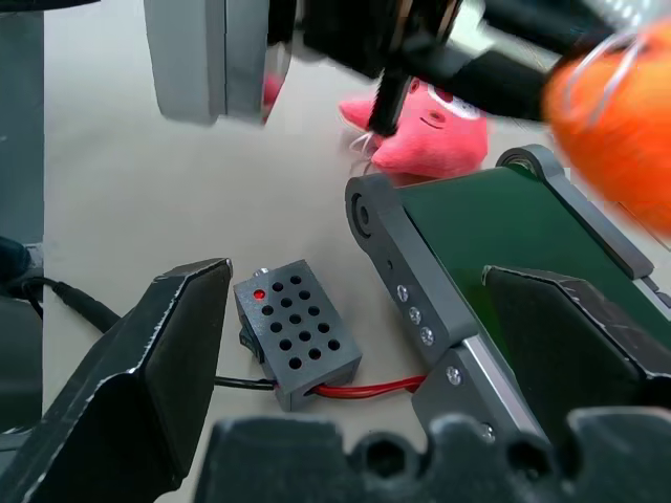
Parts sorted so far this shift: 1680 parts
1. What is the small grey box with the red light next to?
The green conveyor belt
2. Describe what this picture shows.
A robot gripper's view of a pale tabletop with a small grey box with wires, a green conveyor belt, a pink plush toy and a blurry orange object.
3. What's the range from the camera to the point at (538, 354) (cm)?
8.1
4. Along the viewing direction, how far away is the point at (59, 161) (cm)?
28.6
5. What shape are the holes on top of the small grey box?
The holes are round.
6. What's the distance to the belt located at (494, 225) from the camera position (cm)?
19.8
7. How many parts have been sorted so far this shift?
1680 parts
